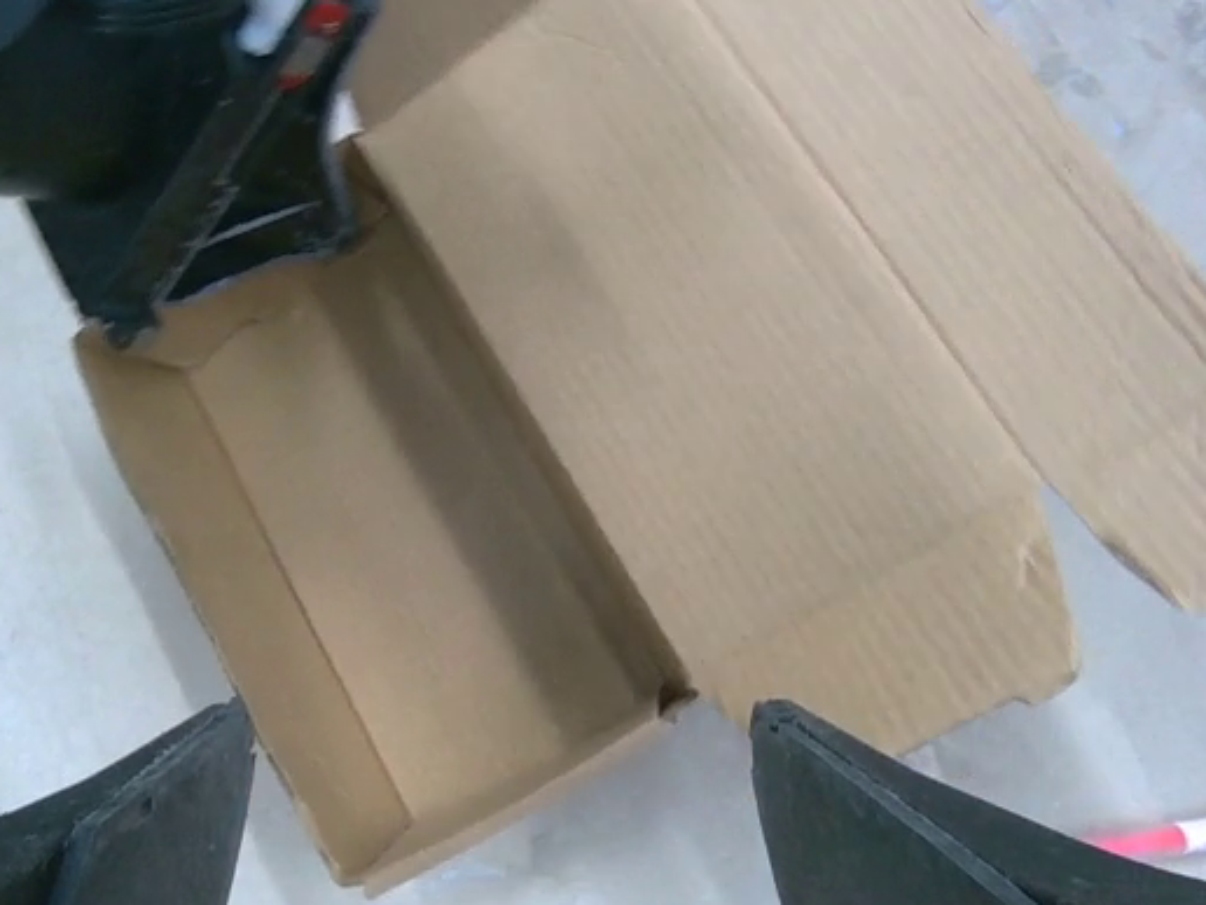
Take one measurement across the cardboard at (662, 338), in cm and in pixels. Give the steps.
Actual size ~ 24.7 cm
Endpoints: (187, 586), (1068, 127)
Size in the image = sqrt((1068 - 187)**2 + (586 - 127)**2) = 993 px
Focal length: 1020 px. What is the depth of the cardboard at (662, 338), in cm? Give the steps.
Depth = focal length * actual size / size in the image = 1020 * 24.7 / 993 = 25.4 cm
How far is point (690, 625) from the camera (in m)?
0.240
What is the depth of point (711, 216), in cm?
24.3
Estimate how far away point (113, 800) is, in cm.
9.8
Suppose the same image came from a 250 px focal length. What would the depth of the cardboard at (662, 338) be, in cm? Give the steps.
Depth = focal length * actual size / size in the image = 250 * 24.7 / 993 = 6.2 cm
